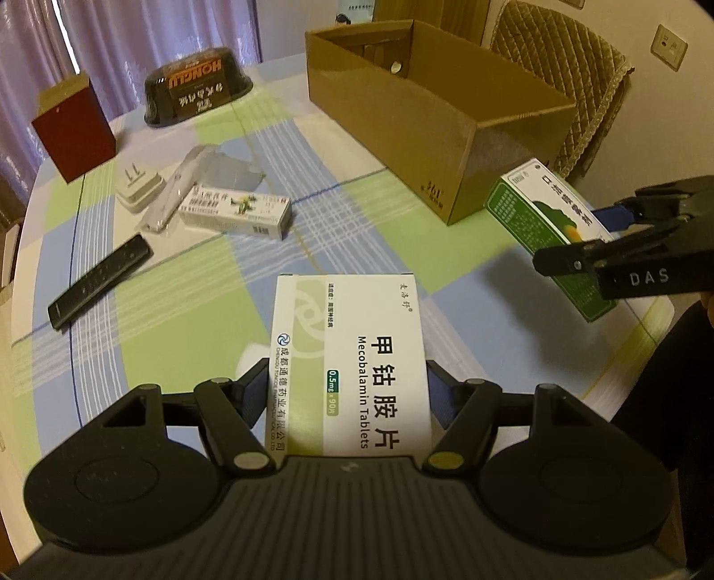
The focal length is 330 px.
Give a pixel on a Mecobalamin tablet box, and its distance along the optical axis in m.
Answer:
(353, 356), 0.140 m

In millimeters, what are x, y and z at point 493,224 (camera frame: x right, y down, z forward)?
(164, -69, 351)

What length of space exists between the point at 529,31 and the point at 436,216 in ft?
2.47

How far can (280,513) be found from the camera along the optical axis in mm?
46

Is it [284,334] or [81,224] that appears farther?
[81,224]

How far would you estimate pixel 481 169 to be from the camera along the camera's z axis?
0.958 feet

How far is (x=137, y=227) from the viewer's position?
34.5 cm

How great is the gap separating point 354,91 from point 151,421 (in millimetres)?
405

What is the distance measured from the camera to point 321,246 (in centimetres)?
33.1

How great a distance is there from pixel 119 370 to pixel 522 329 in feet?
1.26

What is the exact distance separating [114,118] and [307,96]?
4.015 feet

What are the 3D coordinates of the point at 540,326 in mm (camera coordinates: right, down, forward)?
(185, 40, 284)

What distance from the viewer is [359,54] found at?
450 millimetres

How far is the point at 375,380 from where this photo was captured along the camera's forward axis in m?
0.13

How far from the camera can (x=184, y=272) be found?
0.31 meters

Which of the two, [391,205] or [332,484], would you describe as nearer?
[332,484]

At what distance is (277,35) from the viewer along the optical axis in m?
0.98

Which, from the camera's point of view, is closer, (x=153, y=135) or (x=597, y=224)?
(x=597, y=224)
